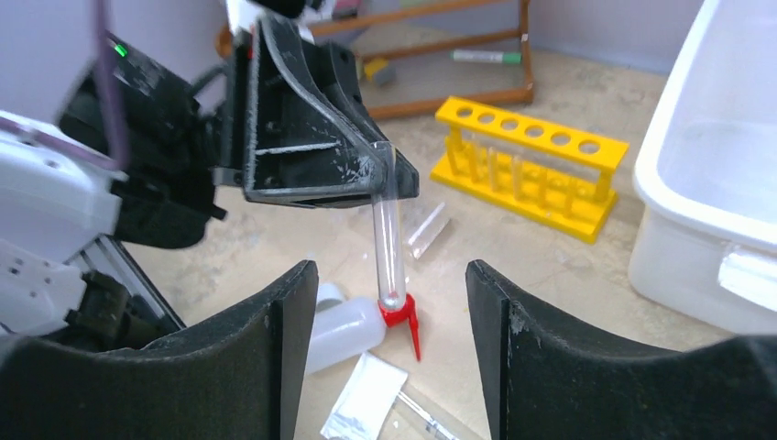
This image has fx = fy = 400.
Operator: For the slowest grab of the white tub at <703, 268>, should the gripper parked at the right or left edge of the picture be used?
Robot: Left.
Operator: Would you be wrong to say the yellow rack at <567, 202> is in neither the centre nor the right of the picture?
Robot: Yes.
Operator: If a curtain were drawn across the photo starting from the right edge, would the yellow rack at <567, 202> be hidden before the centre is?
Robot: Yes.
